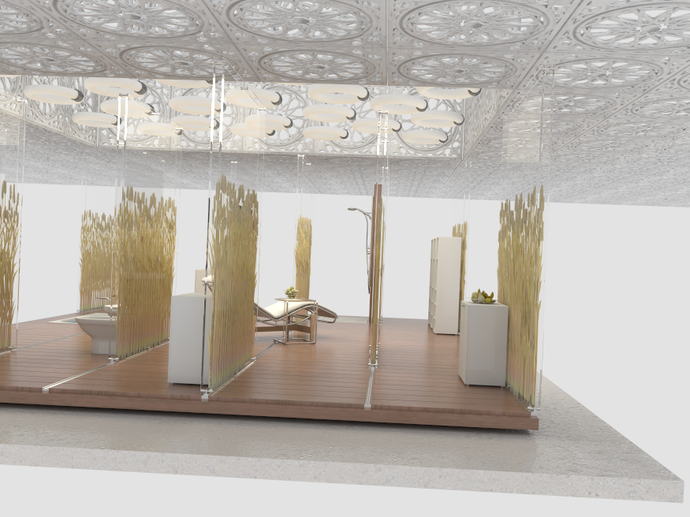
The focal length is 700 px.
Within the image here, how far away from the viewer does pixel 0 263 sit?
6943mm

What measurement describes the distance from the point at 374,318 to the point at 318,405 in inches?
75.9

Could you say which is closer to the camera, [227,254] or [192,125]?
[227,254]

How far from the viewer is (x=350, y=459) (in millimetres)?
4395

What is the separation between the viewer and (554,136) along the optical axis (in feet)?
29.9

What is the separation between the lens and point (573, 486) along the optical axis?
424cm

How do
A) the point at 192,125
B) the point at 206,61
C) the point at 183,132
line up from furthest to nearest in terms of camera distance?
the point at 183,132, the point at 192,125, the point at 206,61

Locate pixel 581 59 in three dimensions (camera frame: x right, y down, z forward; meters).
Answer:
(1.92, -1.62, 5.66)

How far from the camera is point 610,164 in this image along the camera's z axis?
1133 cm

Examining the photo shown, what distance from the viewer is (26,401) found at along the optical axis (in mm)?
5409

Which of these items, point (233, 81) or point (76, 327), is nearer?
point (233, 81)

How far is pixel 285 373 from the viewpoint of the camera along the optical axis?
6.50 meters

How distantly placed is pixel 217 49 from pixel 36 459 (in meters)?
3.43

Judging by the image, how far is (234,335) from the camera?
6.14m

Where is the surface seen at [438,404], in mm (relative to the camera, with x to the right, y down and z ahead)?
(723, 1128, 5379)

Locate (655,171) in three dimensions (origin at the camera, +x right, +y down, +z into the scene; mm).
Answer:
(5338, -1496, 11949)

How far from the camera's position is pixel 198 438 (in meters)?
4.76

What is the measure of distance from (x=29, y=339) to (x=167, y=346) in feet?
5.41

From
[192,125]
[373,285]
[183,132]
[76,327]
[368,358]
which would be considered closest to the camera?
[373,285]

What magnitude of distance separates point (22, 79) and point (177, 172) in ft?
9.61

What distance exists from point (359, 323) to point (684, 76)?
22.5ft

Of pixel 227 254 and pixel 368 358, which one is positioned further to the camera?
pixel 368 358

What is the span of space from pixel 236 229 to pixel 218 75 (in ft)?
4.33
